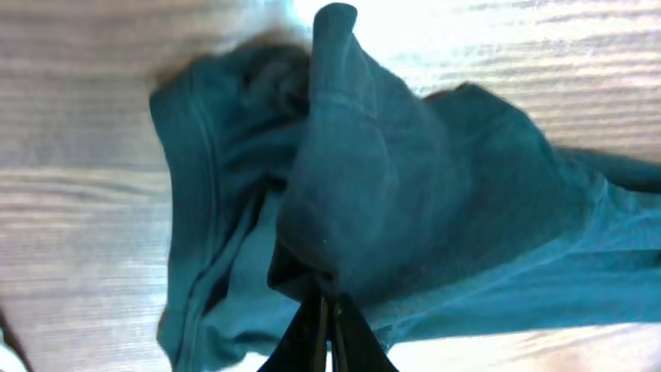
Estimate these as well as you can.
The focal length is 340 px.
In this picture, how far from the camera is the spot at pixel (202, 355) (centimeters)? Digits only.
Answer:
20.6
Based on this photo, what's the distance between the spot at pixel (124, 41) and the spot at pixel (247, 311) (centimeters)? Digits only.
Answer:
14.8
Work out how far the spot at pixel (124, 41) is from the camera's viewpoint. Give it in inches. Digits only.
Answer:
5.1
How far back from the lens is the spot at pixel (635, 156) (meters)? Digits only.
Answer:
0.223
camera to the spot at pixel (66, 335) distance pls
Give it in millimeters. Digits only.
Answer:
191
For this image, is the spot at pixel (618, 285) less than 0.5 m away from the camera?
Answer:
Yes
